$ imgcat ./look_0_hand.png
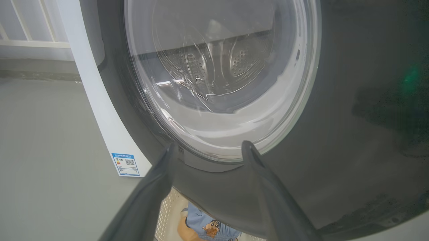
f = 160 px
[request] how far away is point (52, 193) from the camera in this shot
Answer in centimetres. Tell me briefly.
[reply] Close to 51.4cm.
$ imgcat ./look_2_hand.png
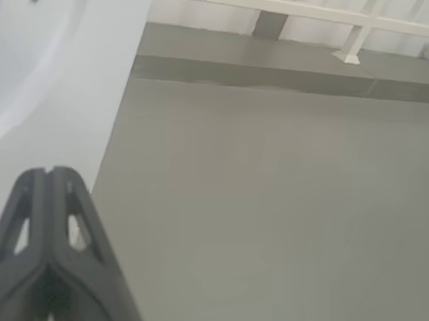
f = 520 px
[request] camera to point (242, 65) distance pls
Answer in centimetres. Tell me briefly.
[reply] I'd estimate 158.7cm.
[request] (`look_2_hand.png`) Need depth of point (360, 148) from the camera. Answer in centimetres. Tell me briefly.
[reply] Somewhere near 153.5cm.
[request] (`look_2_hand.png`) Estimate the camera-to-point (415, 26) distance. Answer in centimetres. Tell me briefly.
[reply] Around 206.1cm.
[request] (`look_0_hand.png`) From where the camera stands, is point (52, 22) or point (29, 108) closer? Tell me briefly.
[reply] Point (29, 108) is closest.
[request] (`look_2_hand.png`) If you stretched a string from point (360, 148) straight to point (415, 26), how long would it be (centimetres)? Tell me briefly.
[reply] Roughly 75.5cm.
